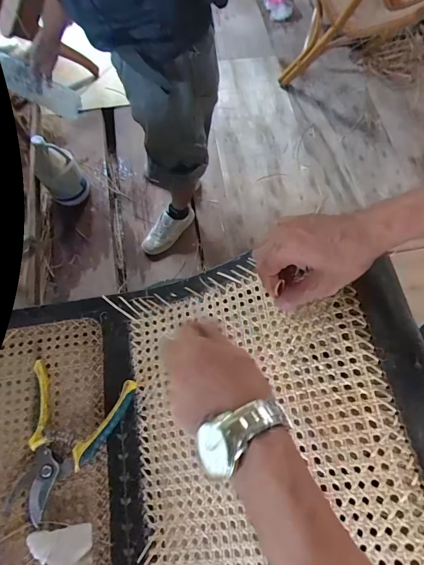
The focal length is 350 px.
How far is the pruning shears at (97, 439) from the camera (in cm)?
44.0
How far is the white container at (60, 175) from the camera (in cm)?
134.9
